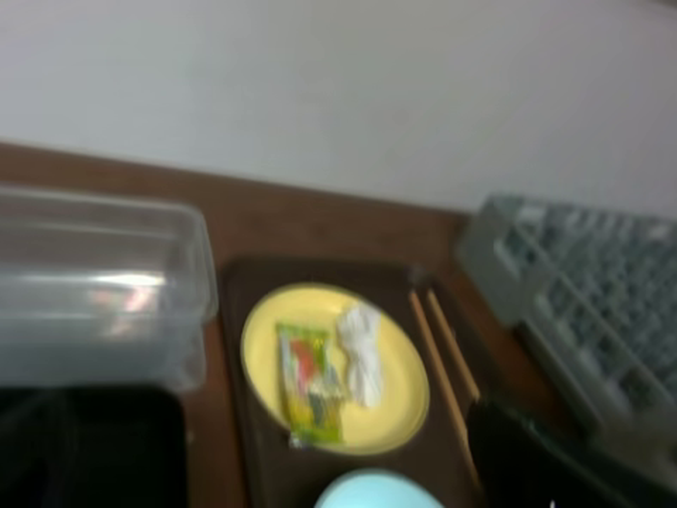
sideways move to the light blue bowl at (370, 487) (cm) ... right 7.5
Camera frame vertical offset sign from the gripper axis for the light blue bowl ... down
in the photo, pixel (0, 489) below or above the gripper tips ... below
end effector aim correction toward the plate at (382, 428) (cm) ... right 10.0, then down 24.8
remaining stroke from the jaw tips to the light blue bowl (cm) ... 16.0
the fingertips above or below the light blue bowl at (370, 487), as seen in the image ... above
